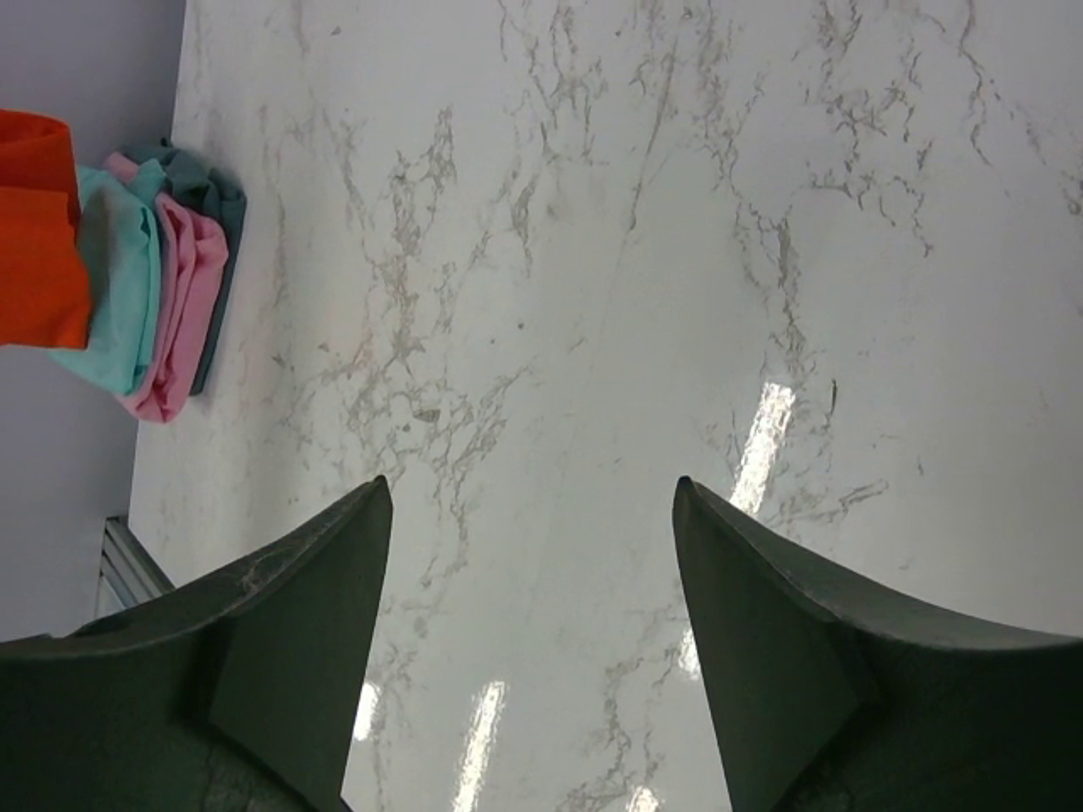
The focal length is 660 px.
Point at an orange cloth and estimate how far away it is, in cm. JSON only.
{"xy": [43, 271], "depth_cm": 48.9}
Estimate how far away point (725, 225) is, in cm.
28.4
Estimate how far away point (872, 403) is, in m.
0.25
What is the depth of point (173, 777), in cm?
6.5
